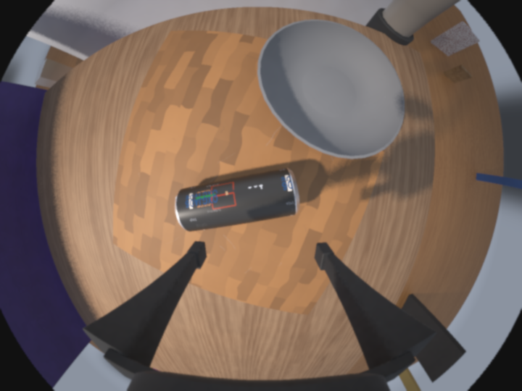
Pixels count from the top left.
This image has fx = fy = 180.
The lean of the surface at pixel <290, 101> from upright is 59 deg.
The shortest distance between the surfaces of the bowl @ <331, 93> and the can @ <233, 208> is 3.2 centimeters.
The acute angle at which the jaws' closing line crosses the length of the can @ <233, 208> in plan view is 11 deg.
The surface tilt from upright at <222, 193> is 57 deg.
